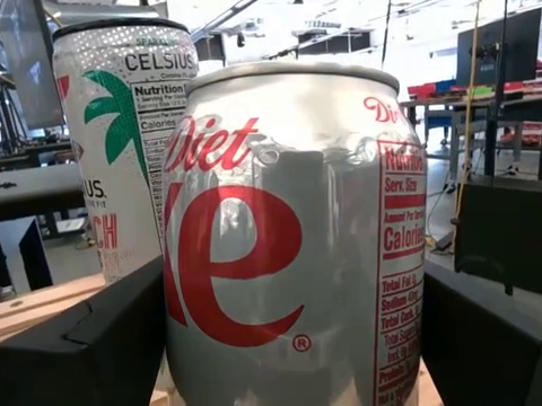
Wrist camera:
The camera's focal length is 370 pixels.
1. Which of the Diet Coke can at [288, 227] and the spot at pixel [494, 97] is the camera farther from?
The spot at pixel [494, 97].
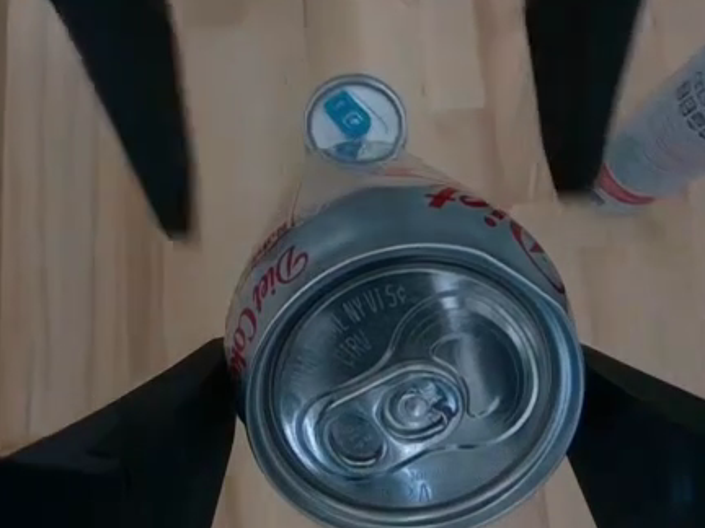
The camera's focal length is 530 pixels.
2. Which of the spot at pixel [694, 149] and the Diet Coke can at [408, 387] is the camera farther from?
The spot at pixel [694, 149].
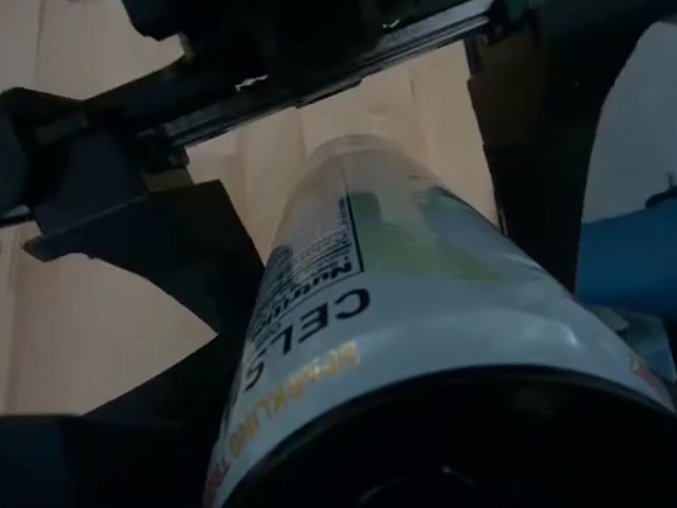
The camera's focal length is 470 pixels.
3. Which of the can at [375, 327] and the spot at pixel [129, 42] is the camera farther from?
The spot at pixel [129, 42].
